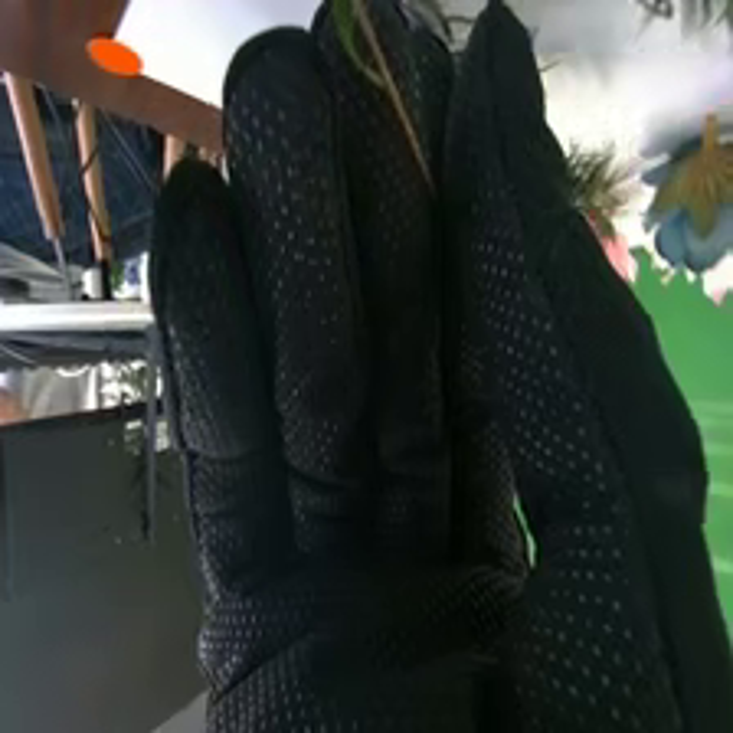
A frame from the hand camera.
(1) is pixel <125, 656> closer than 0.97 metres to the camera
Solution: Yes.
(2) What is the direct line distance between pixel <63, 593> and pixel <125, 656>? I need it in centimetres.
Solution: 12.1 centimetres.
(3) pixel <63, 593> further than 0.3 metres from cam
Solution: Yes.
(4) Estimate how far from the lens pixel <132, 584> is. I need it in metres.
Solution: 0.662 metres.
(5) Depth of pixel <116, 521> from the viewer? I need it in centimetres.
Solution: 64.1 centimetres.
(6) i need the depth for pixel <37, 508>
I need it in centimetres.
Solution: 56.7 centimetres.
